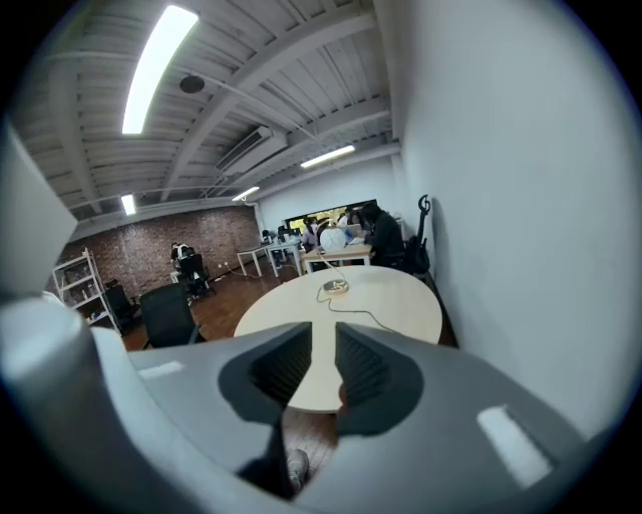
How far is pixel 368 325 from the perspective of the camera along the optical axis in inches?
20.42

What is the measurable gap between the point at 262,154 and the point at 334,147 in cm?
201.1

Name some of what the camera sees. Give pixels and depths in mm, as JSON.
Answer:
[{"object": "globe", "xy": [332, 238], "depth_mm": 710}]

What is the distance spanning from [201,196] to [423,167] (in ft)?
17.960

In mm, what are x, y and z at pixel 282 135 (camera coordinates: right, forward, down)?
(-747, 2346, -2173)

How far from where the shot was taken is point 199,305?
2754 mm

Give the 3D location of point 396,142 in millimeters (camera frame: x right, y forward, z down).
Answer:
(1644, 2735, -2455)

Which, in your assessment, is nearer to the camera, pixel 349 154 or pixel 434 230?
pixel 434 230

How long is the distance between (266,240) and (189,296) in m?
2.707

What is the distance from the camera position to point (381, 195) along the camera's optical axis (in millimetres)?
3716

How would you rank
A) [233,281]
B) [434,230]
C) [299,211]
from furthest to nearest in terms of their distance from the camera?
[299,211] → [233,281] → [434,230]

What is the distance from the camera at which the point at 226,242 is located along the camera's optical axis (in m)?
4.955

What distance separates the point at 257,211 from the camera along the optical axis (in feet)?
18.396

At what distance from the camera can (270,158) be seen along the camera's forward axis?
2847mm

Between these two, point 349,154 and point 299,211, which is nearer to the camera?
point 349,154

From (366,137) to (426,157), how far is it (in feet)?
9.004

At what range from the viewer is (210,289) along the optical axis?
345.0 cm

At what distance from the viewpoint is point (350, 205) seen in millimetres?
4175
